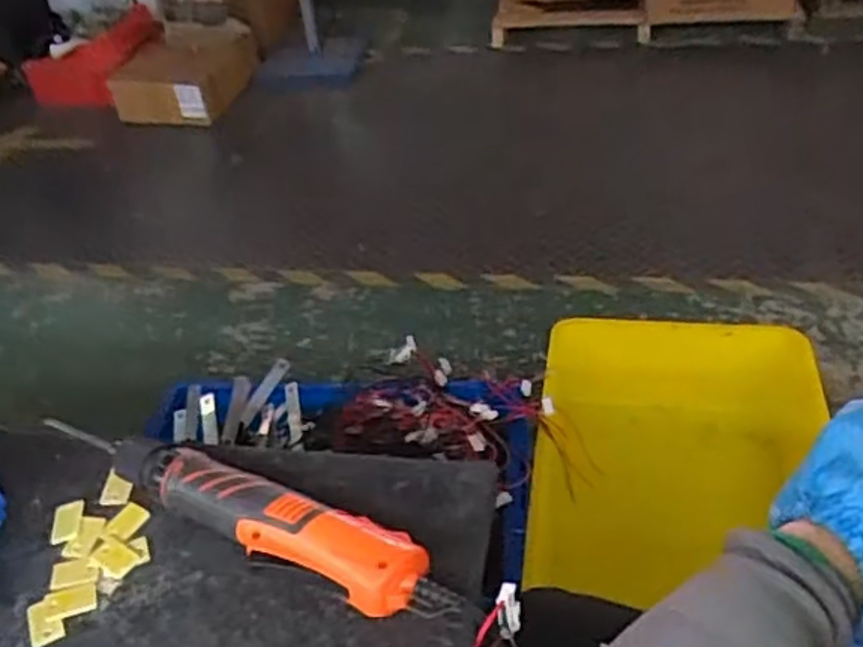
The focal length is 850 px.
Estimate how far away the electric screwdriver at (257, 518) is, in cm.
53.6
